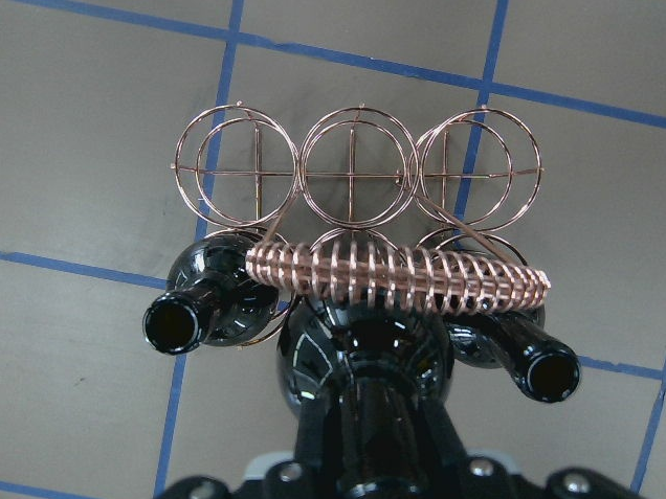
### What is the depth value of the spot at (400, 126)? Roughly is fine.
17 inches

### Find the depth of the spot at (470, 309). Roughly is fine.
6 inches

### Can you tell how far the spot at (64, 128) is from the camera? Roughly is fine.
18 inches

